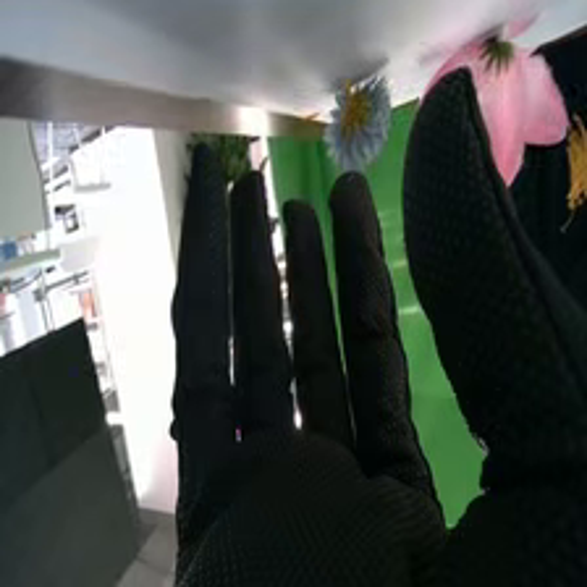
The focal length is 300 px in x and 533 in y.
Between point <454, 30> and point <40, 549>, what's closest to the camera? point <454, 30>
Is point <433, 30> nearer the camera than point <82, 74>, or is it the reverse? point <82, 74>
What's the camera's distance to point <486, 66>? Use inches. Round it. Just the number. 6
Give me the direct distance from point <145, 108> to point <454, 30>. Use inches. Round it. Just the number. 5
Pick the nearer of point <145, 108> and point <509, 155>. point <145, 108>
dist point <509, 155> to point <82, 74>? Use inches. Round it. Just the number. 8
